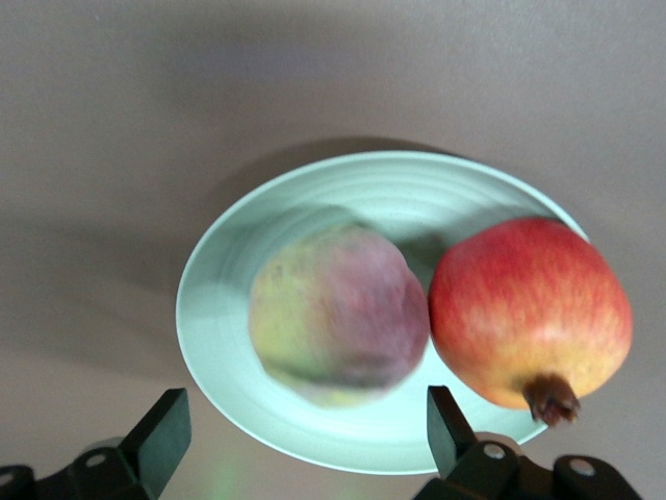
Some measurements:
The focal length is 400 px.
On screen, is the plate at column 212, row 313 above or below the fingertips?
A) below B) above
B
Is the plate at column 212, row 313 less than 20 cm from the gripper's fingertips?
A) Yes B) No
A
